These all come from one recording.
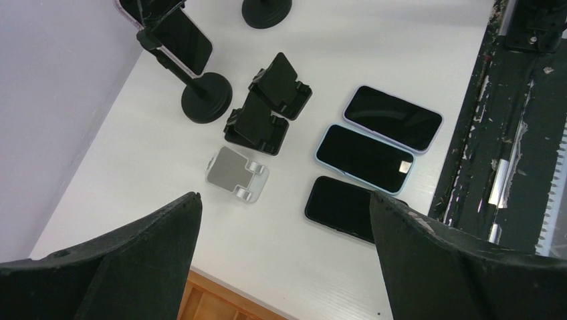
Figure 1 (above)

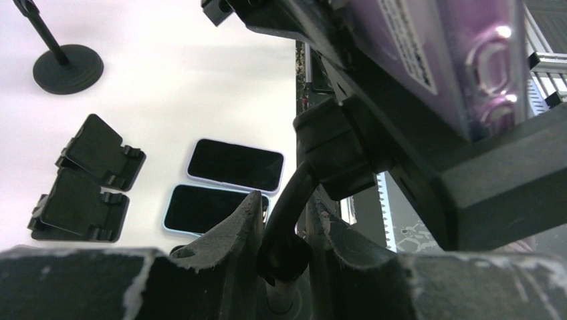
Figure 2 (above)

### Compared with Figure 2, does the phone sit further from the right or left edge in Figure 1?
Left

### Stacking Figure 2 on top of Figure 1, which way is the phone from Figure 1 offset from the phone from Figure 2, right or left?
Right

